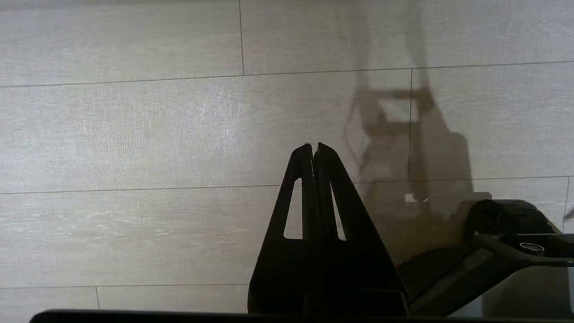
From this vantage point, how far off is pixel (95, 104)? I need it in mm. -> 524 millimeters
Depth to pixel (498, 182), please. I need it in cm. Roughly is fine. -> 52 centimeters
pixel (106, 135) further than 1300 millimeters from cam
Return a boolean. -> False
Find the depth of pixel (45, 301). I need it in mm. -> 598 millimeters
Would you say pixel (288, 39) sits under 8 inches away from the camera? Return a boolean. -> False
